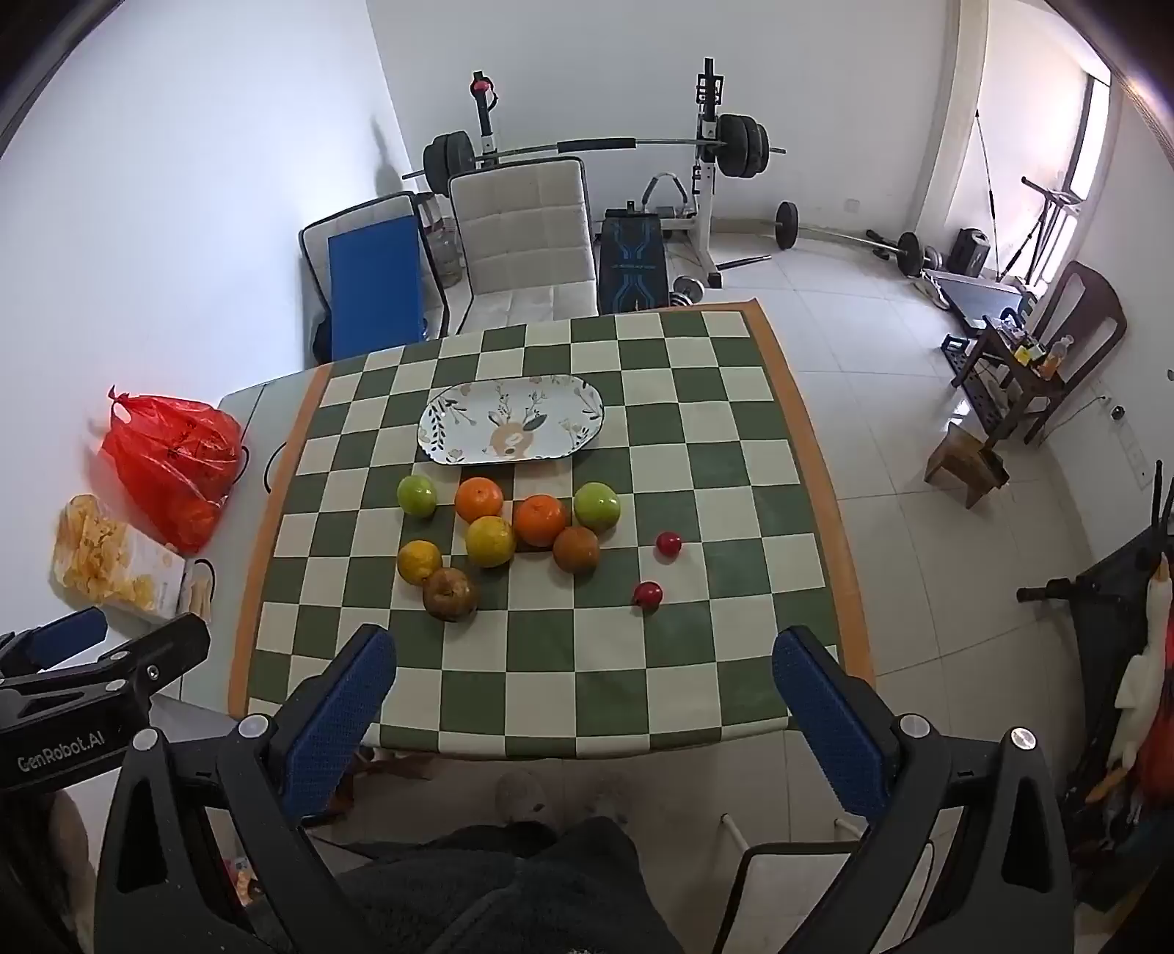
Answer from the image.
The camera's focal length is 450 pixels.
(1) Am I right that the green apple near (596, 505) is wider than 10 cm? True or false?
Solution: false
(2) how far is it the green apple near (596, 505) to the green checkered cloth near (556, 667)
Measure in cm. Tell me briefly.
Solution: Around 19.5 cm, point to point.
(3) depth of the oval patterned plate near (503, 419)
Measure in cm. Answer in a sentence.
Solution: I'd estimate 65.3 cm.
